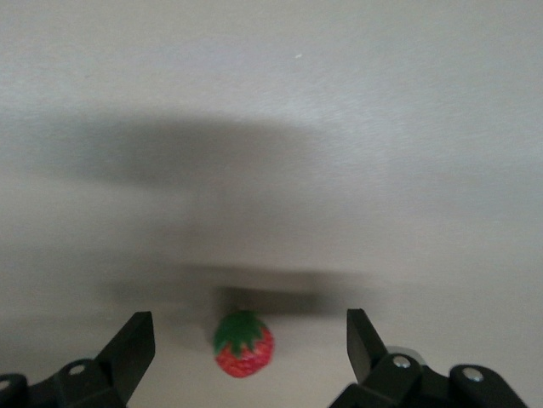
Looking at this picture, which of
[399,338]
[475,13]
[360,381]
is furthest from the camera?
[399,338]

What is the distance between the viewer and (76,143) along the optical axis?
6.37 inches

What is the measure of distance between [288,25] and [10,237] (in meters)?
0.176

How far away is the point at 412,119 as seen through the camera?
6.48 inches

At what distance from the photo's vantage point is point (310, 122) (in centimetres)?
16.3

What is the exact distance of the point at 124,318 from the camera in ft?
0.591

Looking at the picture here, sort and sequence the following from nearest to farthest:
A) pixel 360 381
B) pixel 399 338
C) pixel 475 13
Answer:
pixel 360 381, pixel 475 13, pixel 399 338

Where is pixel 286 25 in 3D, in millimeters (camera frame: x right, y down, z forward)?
(7, -84, 155)

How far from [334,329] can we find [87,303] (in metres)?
0.136

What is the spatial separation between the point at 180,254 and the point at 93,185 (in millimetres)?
56

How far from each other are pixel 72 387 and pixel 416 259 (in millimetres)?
162

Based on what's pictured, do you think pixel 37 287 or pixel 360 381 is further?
pixel 37 287

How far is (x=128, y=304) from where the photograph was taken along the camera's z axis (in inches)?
7.03

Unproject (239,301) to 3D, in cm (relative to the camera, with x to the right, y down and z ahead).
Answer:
(-1.8, 5.4, 18.1)

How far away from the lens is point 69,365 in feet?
0.363

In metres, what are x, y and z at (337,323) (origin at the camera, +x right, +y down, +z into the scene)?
(0.037, 0.067, 0.184)

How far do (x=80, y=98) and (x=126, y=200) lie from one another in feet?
0.175

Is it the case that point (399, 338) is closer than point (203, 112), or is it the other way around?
point (203, 112)

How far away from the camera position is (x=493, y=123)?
166 mm

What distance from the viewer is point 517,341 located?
7.46 inches

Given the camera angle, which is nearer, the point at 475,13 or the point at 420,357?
the point at 475,13

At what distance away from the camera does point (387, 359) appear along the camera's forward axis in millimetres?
111

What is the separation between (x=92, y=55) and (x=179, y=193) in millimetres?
76
